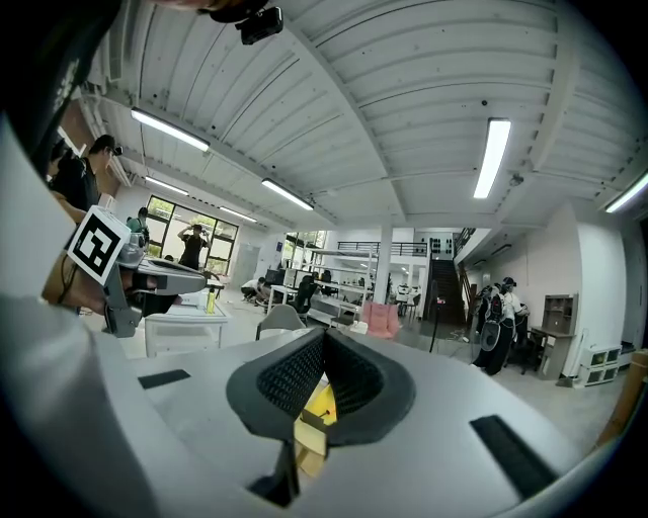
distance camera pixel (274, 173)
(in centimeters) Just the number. 271.6
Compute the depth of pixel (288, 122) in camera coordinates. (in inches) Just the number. 60.8
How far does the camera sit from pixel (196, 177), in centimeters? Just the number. 297.6
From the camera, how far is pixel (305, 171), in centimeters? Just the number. 253.5
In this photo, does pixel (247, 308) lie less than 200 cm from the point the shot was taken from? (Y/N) N
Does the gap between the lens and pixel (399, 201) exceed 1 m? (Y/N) Y
